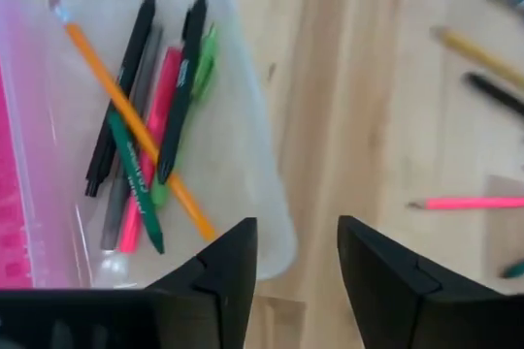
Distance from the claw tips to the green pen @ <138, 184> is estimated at 12 centimetres.
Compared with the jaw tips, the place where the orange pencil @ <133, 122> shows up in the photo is higher.
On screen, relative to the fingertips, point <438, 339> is lower.
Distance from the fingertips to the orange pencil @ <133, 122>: 13 centimetres.
